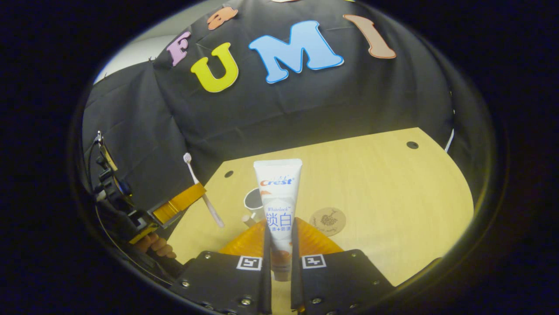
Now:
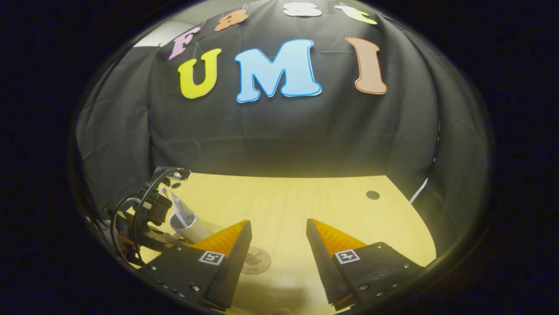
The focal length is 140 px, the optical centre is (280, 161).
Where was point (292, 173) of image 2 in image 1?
[337, 137]
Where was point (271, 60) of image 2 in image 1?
[287, 42]
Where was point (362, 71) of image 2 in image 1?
[370, 41]
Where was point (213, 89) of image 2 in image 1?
[238, 78]
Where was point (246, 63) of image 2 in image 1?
[263, 48]
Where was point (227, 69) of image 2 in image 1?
[244, 59]
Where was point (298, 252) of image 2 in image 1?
[366, 201]
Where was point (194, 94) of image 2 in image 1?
[220, 87]
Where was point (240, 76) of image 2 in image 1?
[262, 61]
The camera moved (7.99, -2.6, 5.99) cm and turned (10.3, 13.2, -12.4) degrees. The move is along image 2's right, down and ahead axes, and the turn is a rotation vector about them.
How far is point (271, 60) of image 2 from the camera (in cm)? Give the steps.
Match in image 1: (287, 42)
Lens distortion: too large to triangulate
Depth by eye ≈ 44.2 cm
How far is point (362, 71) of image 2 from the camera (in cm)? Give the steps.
Match in image 1: (370, 41)
Lens distortion: too large to triangulate
Depth by eye ≈ 34.6 cm
